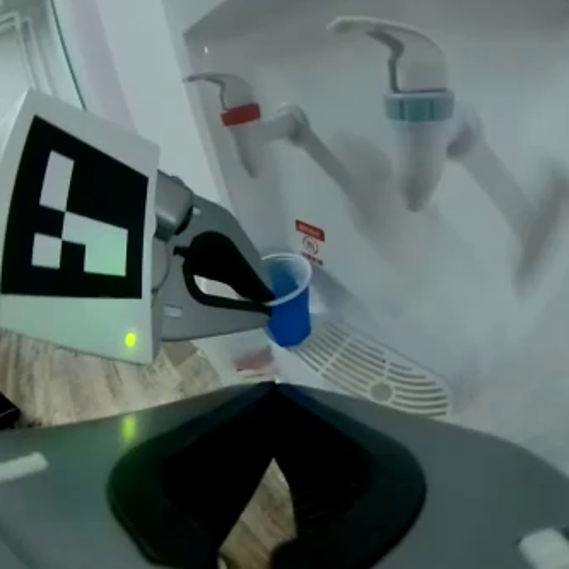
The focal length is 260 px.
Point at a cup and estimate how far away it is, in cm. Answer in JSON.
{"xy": [289, 299], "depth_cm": 21.2}
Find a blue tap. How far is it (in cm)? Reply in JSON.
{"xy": [416, 111], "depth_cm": 7.3}
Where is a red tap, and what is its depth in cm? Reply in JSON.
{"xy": [243, 115], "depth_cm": 14.4}
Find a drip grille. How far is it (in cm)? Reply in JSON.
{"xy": [383, 371], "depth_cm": 22.3}
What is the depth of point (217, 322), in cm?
16.4
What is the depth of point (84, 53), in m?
0.40
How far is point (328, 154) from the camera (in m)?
0.17
